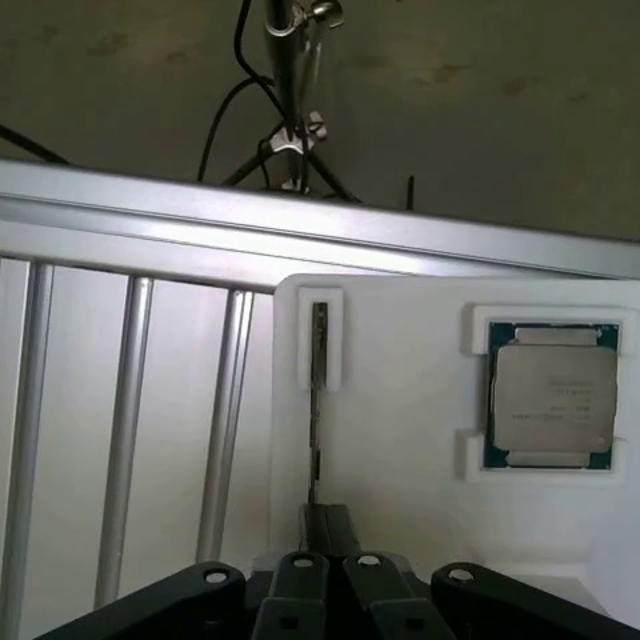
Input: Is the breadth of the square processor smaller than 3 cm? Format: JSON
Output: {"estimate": false}
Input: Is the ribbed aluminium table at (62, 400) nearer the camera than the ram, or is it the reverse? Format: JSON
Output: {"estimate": "ram"}
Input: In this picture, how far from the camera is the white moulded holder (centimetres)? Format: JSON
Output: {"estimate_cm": 19.7}
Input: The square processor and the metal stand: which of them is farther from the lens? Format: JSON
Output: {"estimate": "metal stand"}
